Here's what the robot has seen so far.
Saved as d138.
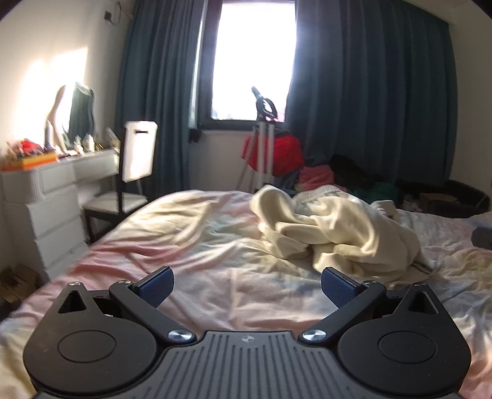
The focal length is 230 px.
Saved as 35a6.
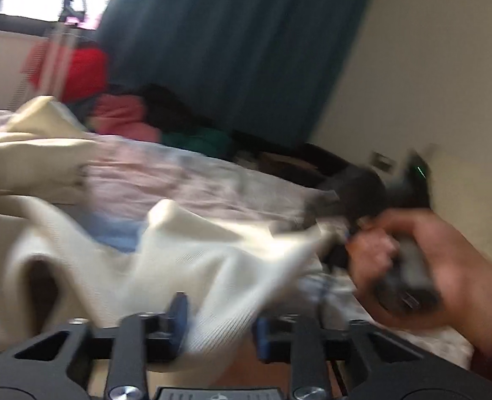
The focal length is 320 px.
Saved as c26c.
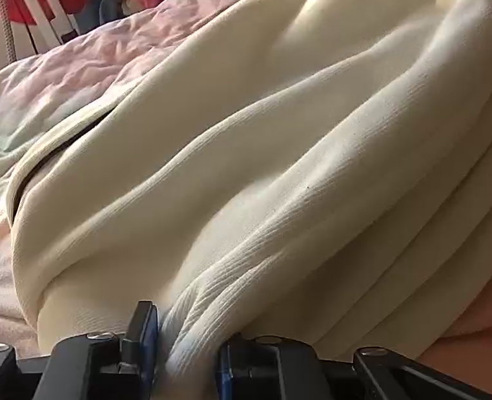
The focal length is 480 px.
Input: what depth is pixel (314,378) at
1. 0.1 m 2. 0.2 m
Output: 1. 0.1 m
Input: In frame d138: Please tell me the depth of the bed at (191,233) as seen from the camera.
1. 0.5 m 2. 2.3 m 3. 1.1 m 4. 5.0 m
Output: 1. 0.5 m
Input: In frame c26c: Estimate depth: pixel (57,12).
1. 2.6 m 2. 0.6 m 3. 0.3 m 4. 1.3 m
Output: 4. 1.3 m
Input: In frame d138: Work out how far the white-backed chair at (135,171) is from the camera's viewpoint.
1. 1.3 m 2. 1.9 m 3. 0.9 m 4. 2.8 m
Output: 1. 1.3 m
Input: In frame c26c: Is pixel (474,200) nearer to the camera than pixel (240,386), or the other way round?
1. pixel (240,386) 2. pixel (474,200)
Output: 1. pixel (240,386)
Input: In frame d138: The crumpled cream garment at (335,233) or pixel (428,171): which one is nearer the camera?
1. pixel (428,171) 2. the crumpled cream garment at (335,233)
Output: 2. the crumpled cream garment at (335,233)
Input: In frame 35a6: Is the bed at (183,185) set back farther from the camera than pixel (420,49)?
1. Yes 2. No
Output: 2. No
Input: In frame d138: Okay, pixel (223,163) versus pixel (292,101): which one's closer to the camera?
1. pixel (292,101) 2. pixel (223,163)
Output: 1. pixel (292,101)
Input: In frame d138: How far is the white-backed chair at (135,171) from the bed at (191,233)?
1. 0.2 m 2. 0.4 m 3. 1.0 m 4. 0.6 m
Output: 3. 1.0 m
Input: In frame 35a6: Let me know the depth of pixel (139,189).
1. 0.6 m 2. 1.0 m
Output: 1. 0.6 m
